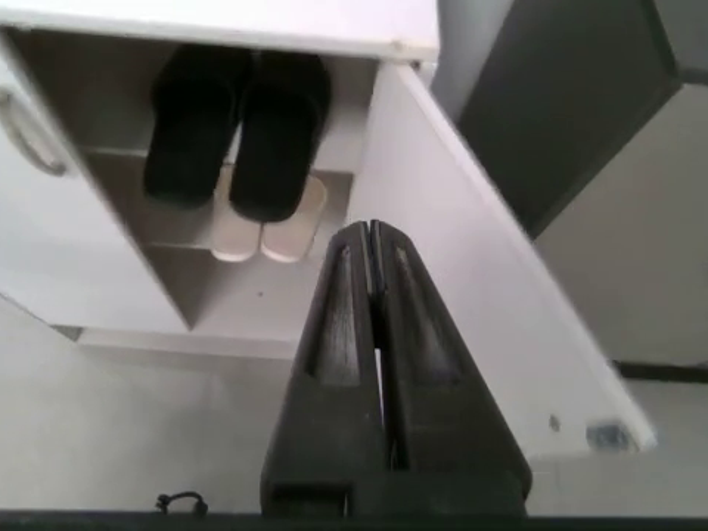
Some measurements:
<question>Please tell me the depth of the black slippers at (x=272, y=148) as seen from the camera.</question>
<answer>Its depth is about 54.2 centimetres.</answer>
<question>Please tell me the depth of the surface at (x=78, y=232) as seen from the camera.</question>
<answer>Its depth is about 60.8 centimetres.</answer>
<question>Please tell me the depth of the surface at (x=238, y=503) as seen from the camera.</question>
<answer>Its depth is about 99.3 centimetres.</answer>
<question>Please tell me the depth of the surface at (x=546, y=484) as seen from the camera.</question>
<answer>Its depth is about 106.3 centimetres.</answer>
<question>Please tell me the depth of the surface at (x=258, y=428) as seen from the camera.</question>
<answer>Its depth is about 103.6 centimetres.</answer>
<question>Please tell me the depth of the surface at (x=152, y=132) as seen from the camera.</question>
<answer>Its depth is about 57.1 centimetres.</answer>
